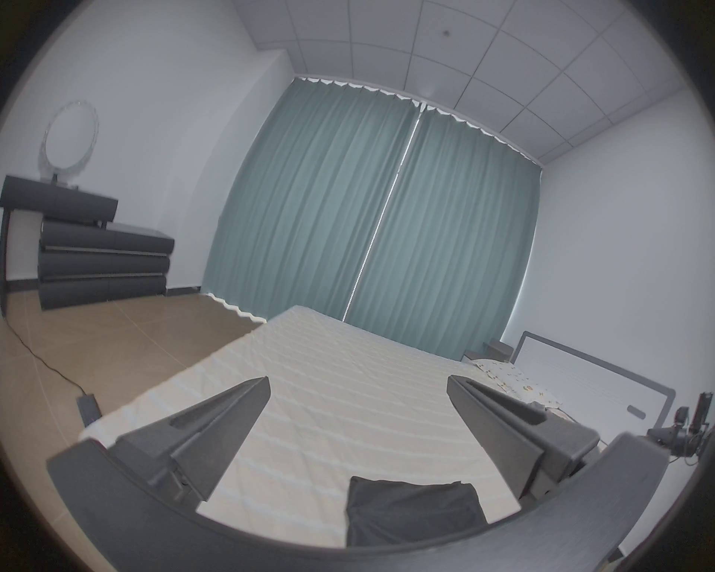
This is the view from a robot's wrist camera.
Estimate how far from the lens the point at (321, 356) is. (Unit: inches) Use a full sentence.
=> The distance from the camera to the point at (321, 356) is 32.1 inches.
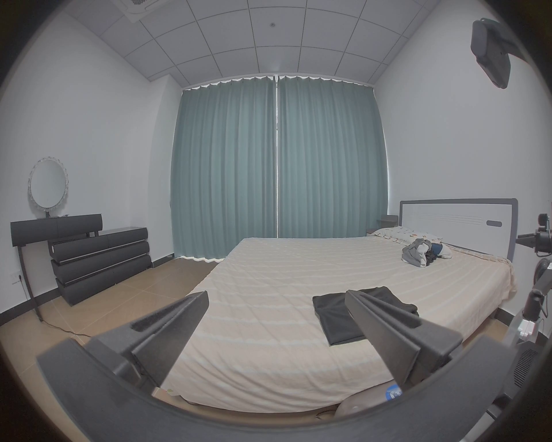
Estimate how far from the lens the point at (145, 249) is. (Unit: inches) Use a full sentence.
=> The distance from the camera to the point at (145, 249) is 59.8 inches.
